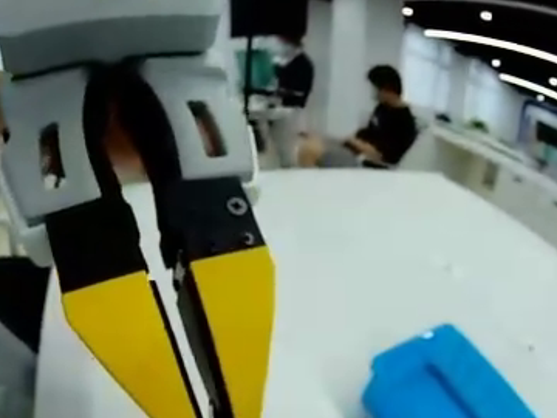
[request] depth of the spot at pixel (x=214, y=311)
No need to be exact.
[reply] 8 cm from the camera.
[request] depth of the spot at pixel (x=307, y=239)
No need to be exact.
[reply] 53 cm from the camera.
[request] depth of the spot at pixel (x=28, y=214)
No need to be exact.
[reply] 7 cm from the camera.
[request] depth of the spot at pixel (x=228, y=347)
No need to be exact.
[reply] 8 cm from the camera.
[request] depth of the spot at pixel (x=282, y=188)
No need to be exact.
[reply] 74 cm from the camera.
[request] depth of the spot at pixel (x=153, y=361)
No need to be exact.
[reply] 7 cm from the camera.
